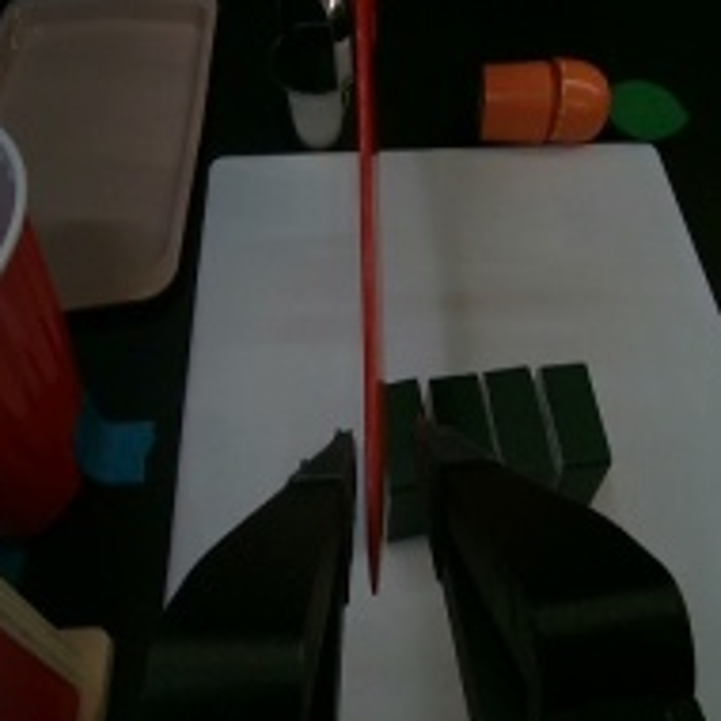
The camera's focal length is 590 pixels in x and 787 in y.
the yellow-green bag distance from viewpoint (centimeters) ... Yellow-green bag not visible
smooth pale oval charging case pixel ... No smooth pale oval charging case in this image
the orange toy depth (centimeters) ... 33.6
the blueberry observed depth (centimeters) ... Blueberry not found
